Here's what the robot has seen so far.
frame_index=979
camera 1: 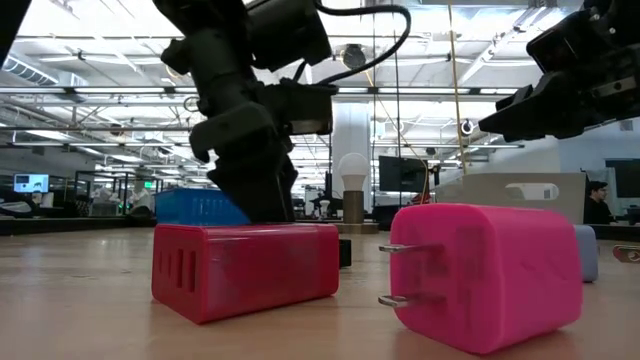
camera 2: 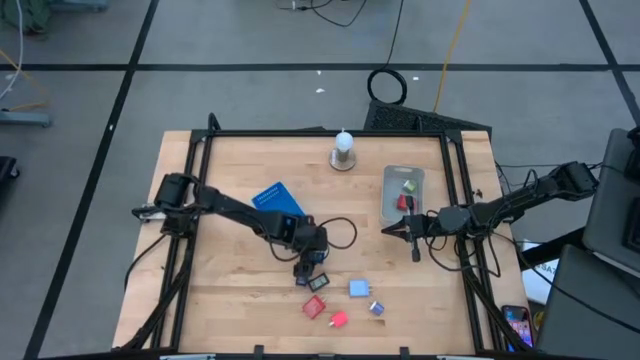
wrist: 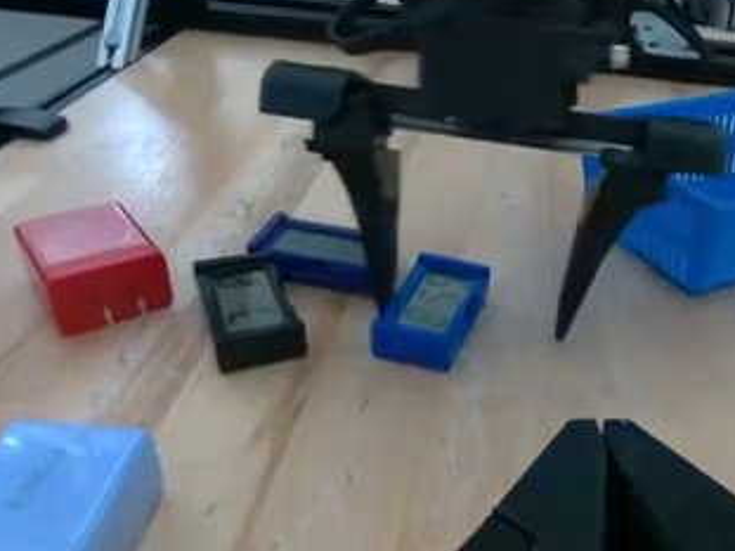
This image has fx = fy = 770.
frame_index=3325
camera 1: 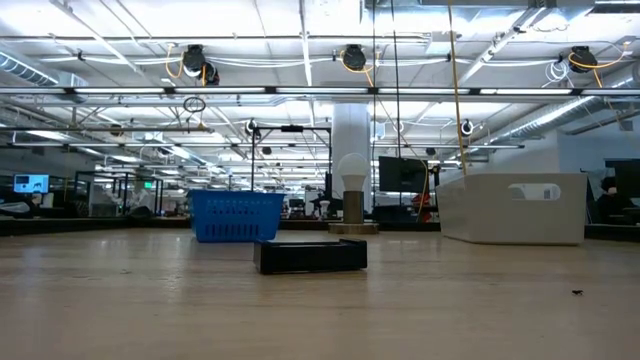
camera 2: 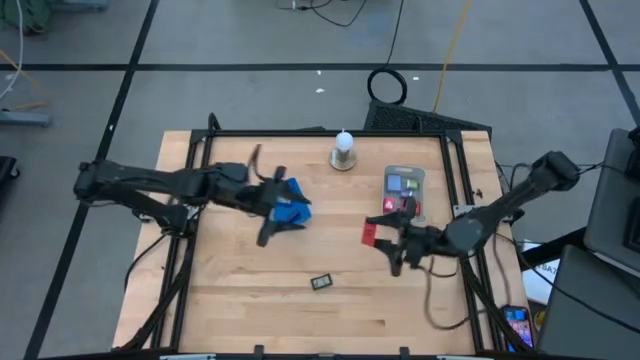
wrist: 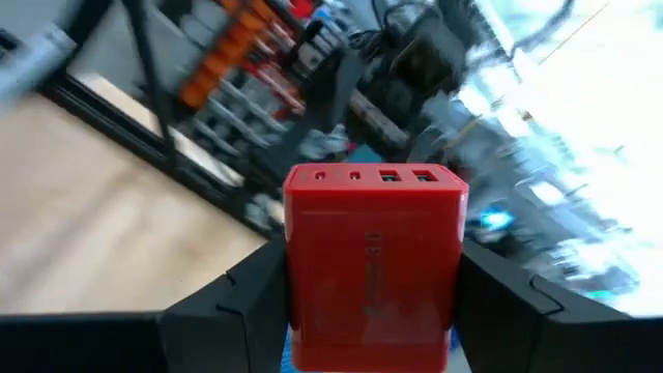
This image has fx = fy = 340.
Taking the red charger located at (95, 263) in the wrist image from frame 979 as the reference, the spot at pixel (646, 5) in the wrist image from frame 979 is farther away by 27.7 cm.
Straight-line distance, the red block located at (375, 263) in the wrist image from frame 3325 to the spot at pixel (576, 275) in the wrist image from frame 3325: 405.2 cm.
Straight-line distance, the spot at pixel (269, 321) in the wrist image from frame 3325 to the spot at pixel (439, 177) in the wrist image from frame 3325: 5.4 cm.
